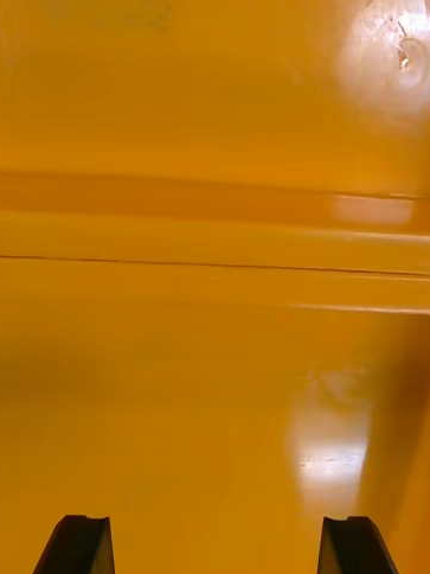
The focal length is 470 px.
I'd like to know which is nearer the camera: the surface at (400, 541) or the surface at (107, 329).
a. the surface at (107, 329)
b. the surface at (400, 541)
a
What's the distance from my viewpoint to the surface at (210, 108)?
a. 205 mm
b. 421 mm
a
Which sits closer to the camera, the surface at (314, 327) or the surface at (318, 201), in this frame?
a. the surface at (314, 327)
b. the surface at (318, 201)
b
